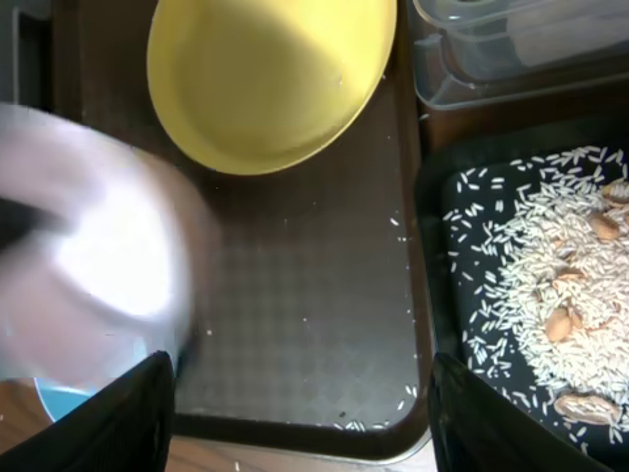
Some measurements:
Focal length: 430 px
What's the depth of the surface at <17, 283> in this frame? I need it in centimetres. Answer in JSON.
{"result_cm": 20.1}

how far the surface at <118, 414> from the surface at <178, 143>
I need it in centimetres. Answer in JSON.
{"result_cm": 25.4}

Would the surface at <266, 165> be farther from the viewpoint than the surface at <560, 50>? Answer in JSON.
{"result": true}

